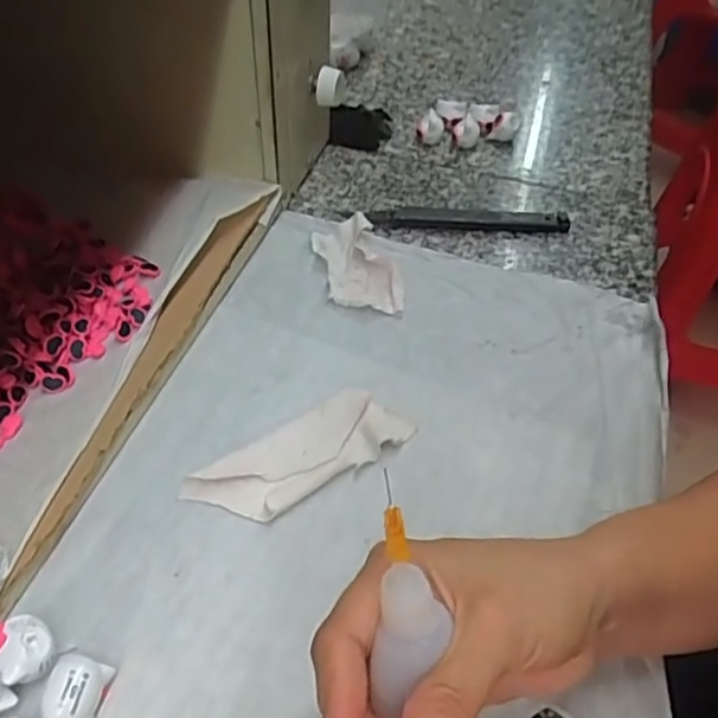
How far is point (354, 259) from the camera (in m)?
0.43
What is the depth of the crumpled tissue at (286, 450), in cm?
34.8
